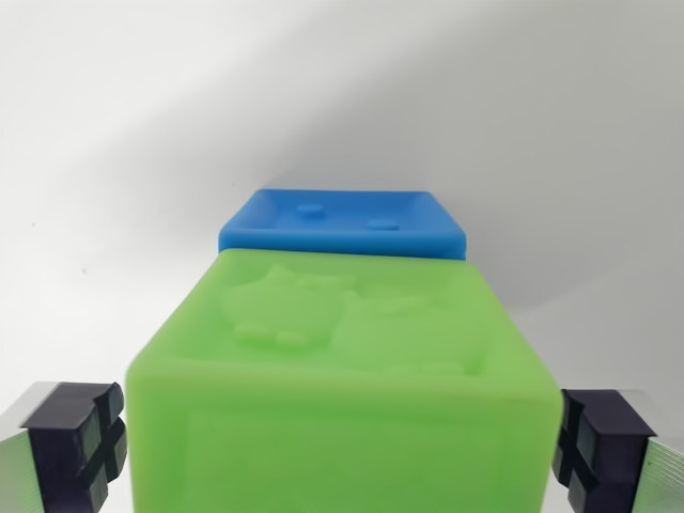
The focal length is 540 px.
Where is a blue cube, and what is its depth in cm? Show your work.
Pixel: (289, 219)
Edge pixels: (233, 218), (459, 226)
Apparent size = sqrt((459 - 233)^2 + (226 - 218)^2) = 226 px
Actual size ≈ 5.2 cm
Depth = focal length * actual size / apparent size = 540 * 5.2 / 226 = 12.4 cm
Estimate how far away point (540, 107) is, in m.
0.16
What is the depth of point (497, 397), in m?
0.07
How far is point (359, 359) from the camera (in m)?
0.07
